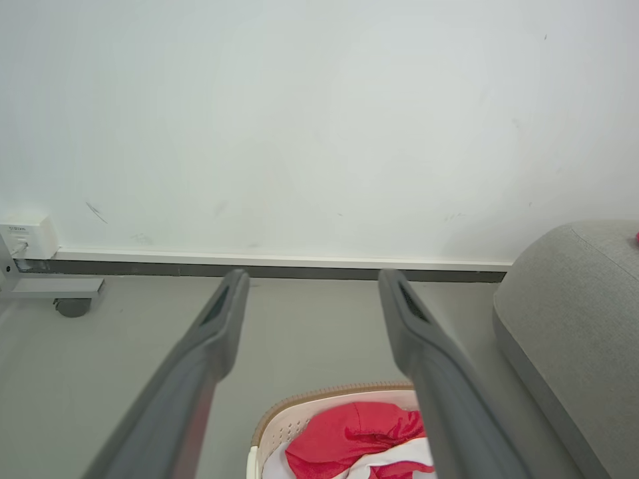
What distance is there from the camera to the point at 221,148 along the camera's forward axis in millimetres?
650

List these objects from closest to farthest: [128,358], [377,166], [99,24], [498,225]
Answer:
[99,24], [128,358], [377,166], [498,225]

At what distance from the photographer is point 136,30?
52.5 centimetres

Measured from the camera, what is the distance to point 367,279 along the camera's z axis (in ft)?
2.905

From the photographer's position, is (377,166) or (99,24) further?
(377,166)

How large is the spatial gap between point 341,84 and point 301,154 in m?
0.150

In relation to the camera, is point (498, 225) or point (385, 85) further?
point (498, 225)

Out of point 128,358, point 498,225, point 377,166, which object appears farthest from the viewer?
point 498,225

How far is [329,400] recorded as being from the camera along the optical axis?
441mm

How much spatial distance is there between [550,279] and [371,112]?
444mm

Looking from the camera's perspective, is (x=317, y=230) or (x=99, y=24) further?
(x=317, y=230)

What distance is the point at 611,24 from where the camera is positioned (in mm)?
614

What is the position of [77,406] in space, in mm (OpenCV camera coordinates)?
(-404, 279, 502)

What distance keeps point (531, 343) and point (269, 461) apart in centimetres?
49.6

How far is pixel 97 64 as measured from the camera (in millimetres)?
542

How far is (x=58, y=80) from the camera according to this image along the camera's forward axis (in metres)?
0.544

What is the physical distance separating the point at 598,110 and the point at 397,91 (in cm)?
45.4

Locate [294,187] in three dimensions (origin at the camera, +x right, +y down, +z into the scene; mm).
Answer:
(-54, -114, 716)

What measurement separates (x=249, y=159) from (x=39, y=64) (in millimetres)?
389

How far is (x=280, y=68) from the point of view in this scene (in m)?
0.587

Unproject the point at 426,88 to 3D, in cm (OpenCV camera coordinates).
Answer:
(20.6, -28.9, 64.0)

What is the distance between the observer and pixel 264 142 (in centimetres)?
65.5

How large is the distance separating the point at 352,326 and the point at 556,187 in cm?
59.8
